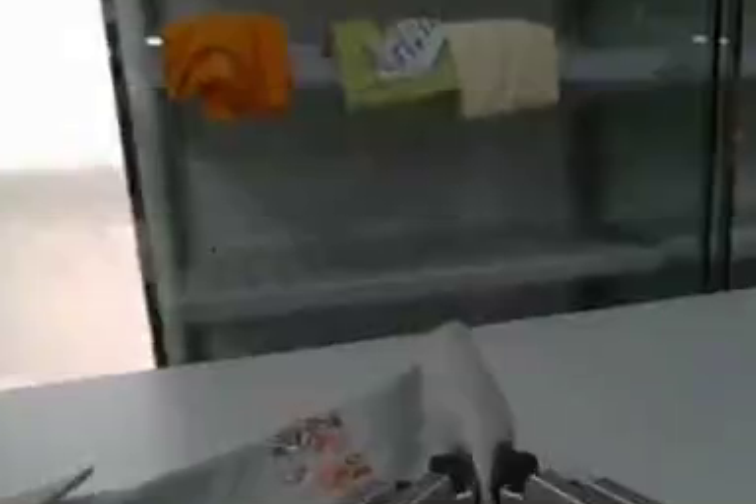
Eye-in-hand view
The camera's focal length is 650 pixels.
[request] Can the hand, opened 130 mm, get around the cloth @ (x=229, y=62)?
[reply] No.
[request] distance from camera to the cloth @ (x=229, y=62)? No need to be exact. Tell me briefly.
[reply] From where the picture was taken, the cloth @ (x=229, y=62) is about 38 in away.
